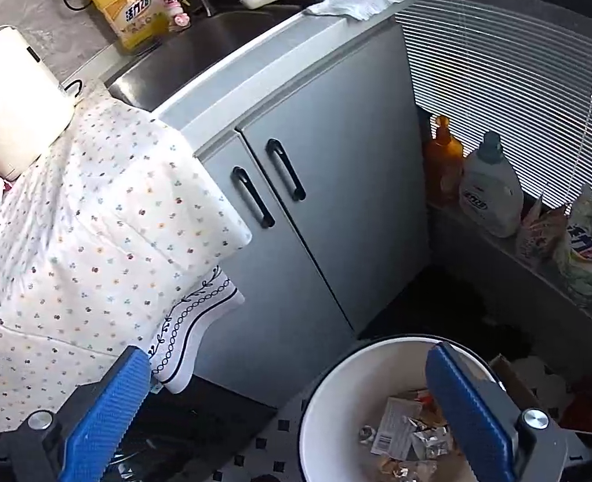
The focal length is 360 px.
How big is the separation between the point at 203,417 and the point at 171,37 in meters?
0.88

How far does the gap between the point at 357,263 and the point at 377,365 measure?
373 mm

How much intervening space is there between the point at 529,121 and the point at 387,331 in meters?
0.75

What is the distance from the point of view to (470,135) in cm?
71.6

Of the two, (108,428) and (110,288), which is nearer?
(108,428)

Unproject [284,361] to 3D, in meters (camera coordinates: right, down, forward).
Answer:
(-0.026, 0.299, 0.854)

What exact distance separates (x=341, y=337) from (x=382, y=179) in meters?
0.50

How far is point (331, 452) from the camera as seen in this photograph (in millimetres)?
422

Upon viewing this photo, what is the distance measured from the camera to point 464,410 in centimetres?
8.0

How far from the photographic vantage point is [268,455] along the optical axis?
3.242 ft

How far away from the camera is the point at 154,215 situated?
39.1 cm

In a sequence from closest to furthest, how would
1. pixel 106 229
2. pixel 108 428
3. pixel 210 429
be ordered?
pixel 108 428, pixel 106 229, pixel 210 429

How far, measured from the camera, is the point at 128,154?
0.38 metres

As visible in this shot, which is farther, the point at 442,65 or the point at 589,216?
the point at 442,65

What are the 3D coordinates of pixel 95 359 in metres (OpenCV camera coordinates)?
(-0.274, 0.162, 0.415)

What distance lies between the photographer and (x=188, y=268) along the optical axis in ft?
1.48

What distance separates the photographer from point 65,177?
1.311 feet

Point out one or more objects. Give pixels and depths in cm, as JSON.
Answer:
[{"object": "grey cabinet", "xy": [333, 195], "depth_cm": 61.2}, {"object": "white bin", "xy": [403, 439], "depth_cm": 49.9}]
